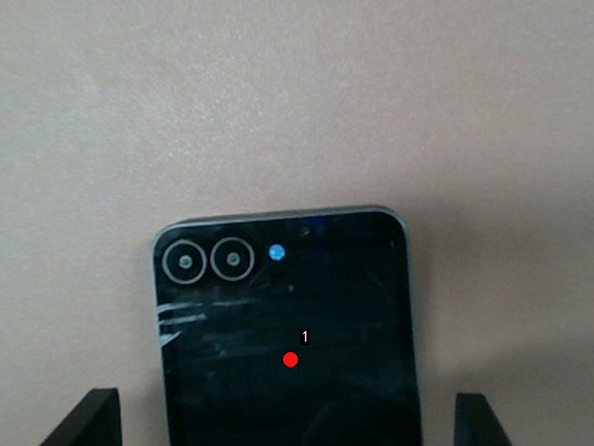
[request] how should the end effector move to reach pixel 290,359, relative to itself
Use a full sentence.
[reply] In the end effector's own frame, reaching pixel 290,359 takes a move of 0.0 centimetres to the left, 1.5 centimetres up and 0.3 centimetres back.
